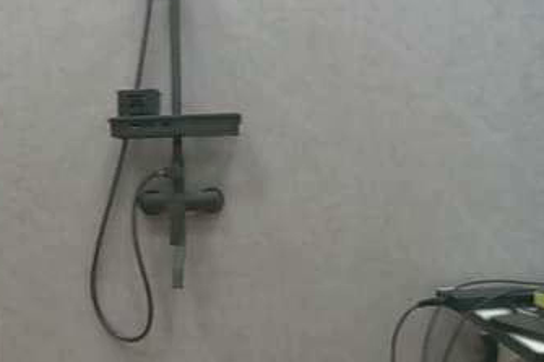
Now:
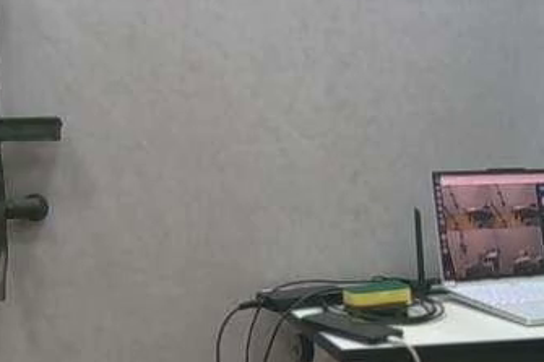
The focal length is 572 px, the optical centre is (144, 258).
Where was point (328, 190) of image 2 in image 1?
[518, 185]
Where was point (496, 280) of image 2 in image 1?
out of view
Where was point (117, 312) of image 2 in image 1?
[288, 303]
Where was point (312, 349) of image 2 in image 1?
[496, 352]
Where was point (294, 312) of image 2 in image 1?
[479, 312]
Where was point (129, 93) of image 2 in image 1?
[308, 88]
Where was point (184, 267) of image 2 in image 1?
[358, 261]
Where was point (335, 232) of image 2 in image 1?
[524, 230]
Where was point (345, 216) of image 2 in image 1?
[536, 213]
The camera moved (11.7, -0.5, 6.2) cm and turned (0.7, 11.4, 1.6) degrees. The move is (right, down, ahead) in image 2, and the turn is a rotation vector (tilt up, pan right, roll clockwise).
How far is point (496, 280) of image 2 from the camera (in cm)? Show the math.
Match in image 1: out of view, so can't triangulate
Depth ≈ 106.1 cm
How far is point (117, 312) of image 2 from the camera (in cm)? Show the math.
Match in image 1: (288, 303)
Lens distortion: small
Corrected for the turn = (288, 303) rotated by (-0.7, -11.4, -1.6) degrees = (173, 306)
Disparity in x = 173 − 117 = 56 px
Pixels from centre = 173 − 144 = 29 px
Depth = (focal length × move right − pixels from centre × move ahead) ÷ disparity = (572 × 11.7 − 29 × 6.2) ÷ 56 = (6692.4 − 179.8) ÷ 56 = 6512.6 ÷ 56 = 116.3 cm
